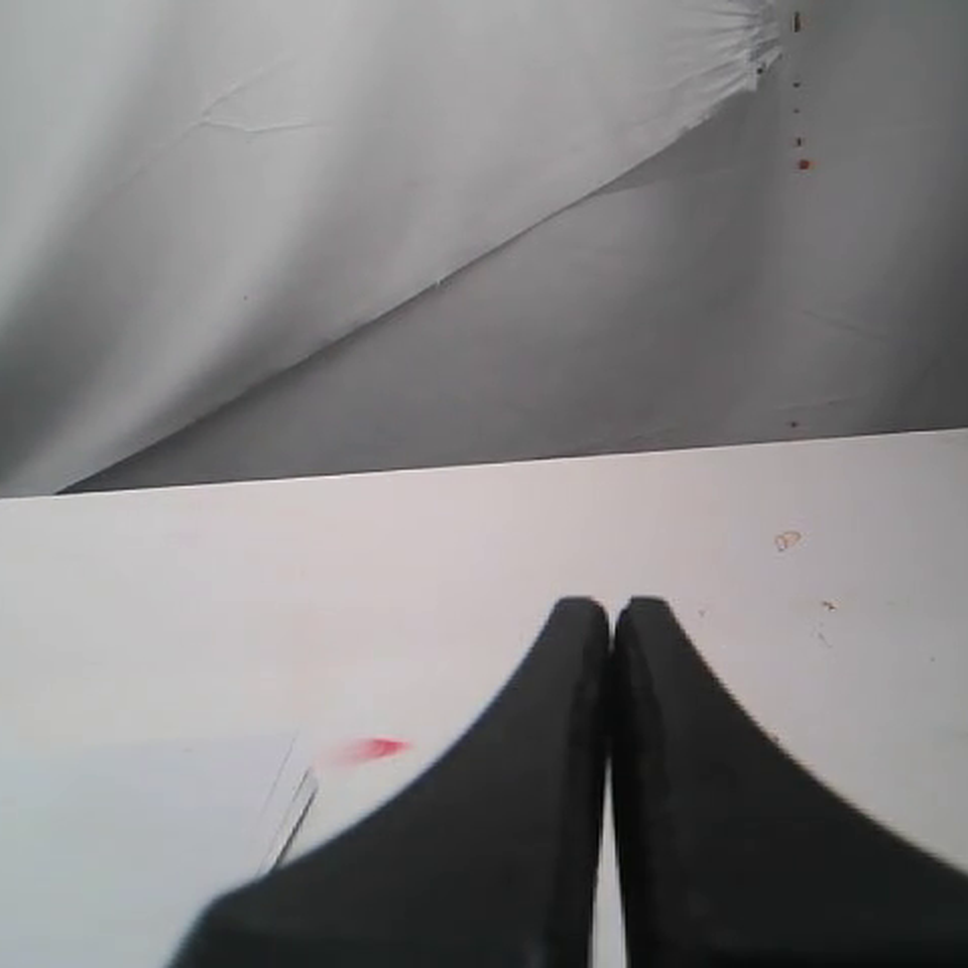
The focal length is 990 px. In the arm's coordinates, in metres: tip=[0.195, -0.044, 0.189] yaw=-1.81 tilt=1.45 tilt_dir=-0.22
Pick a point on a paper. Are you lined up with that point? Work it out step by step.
Paper: at (117, 850)
Going straight down, the gripper lands: below the image
Gap right in the image ≈ -0.213 m
Gap up in the image ≈ 0.189 m
Image right, in the arm's axes = (cos(yaw), sin(yaw)) = (cos(-1.81), sin(-1.81)) = (-0.237, -0.972)
Image up, in the arm's axes = (-sin(yaw), cos(yaw)) = (0.972, -0.237)
Move = gap right * image right + gap up * image up = -0.213 * (-0.237, -0.972) + 0.189 * (0.972, -0.237) = (0.234, 0.162) m
Target = tip + move = (0.195, -0.044) + (0.234, 0.162) = (0.429, 0.118) m
Distance to move = sqrt(0.234^2 + 0.162^2) = 0.285 m
Lined up (within 0.02 m)? 0.285 >= 0.02, so no
